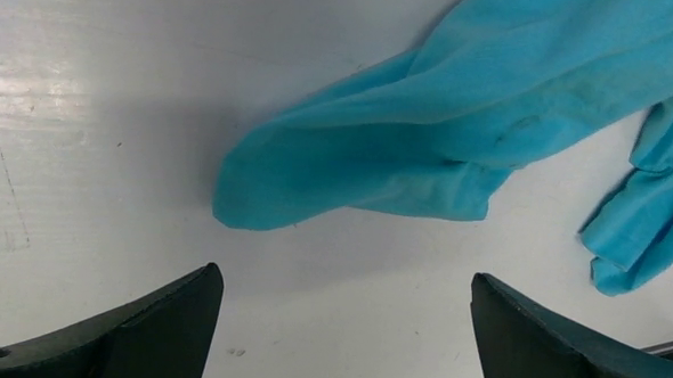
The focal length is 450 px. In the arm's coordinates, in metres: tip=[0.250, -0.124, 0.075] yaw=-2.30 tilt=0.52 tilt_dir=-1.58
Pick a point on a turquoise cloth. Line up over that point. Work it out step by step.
Turquoise cloth: pixel (578, 39)
Where the gripper would land: (295, 199)
Error right in the picture ~ 0.088 m
Error up in the picture ~ 0.070 m
Picture right, in the arm's axes = (cos(yaw), sin(yaw)) = (cos(-2.30), sin(-2.30)) = (-0.666, -0.746)
Picture up, in the arm's axes = (-sin(yaw), cos(yaw)) = (0.746, -0.666)
Move = error right * picture right + error up * picture up = 0.088 * (-0.666, -0.746) + 0.070 * (0.746, -0.666) = (-0.006, -0.112) m
New position = tip + move = (0.250, -0.124) + (-0.006, -0.112) = (0.244, -0.236) m
Distance to move = sqrt((-0.006)**2 + (-0.112)**2) = 0.112 m
Lined up to begin with (within 0.02 m)? 0.112 >= 0.02, so no
